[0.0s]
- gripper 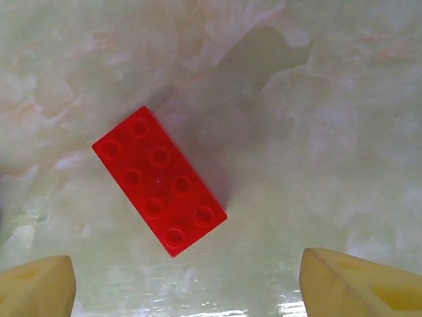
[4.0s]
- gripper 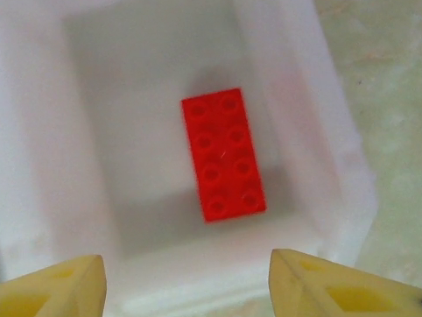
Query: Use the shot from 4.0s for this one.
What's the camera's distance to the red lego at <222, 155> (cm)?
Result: 16.9 centimeters
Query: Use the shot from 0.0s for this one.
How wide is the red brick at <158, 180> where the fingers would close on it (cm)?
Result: 3.2 centimeters
